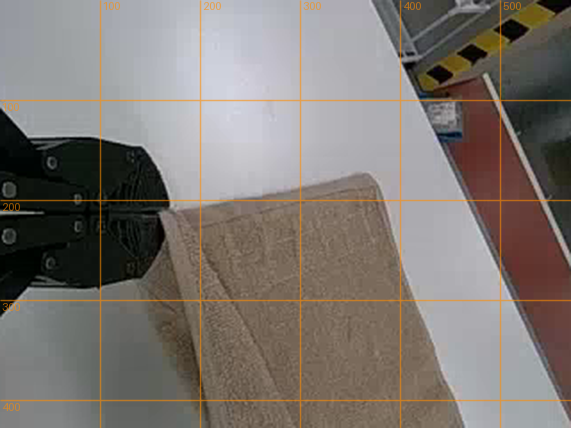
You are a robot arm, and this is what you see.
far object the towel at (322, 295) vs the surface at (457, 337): The surface at (457, 337)
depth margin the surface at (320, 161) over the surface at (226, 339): 12.0 cm
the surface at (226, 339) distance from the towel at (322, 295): 9.9 cm
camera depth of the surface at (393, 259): 37.4 cm
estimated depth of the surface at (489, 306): 45.7 cm
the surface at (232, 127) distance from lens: 31.8 cm
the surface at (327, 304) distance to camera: 31.5 cm
